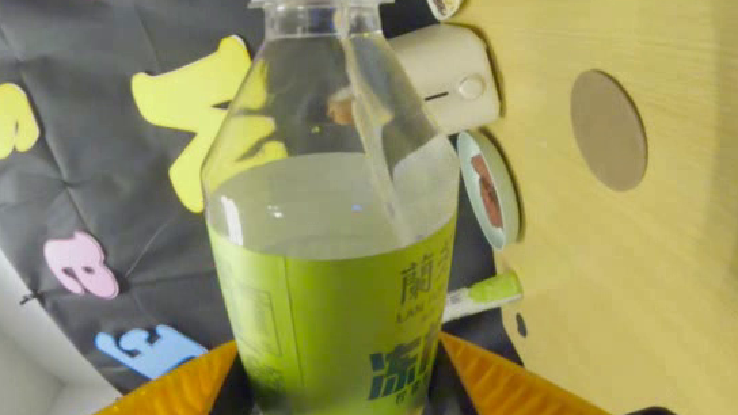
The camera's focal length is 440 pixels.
Guess how far the uncapped bottle at pixel column 330, row 258 is from the lens. Answer in a sentence.

From the lens, the uncapped bottle at pixel column 330, row 258 is about 3.2 in away.

Please compute the straight-line distance between pixel column 8, row 328 and the uncapped bottle at pixel column 330, row 258. Answer in a sentence.

The distance of pixel column 8, row 328 from the uncapped bottle at pixel column 330, row 258 is about 72.9 in.

Which is further off, pixel column 94, row 282 or pixel column 278, row 14? Answer in a sentence.

Between pixel column 94, row 282 and pixel column 278, row 14, the greater distance from the camera belongs to pixel column 94, row 282.

Tell me how far it is between pixel column 102, row 258 and pixel column 167, row 269. Answer in a sentence.

The 3D distance between pixel column 102, row 258 and pixel column 167, row 269 comes to 7.1 in.

Please report the distance between the lens and pixel column 102, row 258. Answer in a sentence.

The photo places pixel column 102, row 258 at a depth of 37.2 in.

Which object lies further away from the lens, pixel column 167, row 269 or pixel column 684, row 182? Answer in a sentence.

Between pixel column 167, row 269 and pixel column 684, row 182, the greater distance from the camera belongs to pixel column 167, row 269.

Is pixel column 8, row 328 or is pixel column 292, row 389 the farther one from the camera? Answer in a sentence.

In this photo, of pixel column 8, row 328 and pixel column 292, row 389, the more distant one is pixel column 8, row 328.

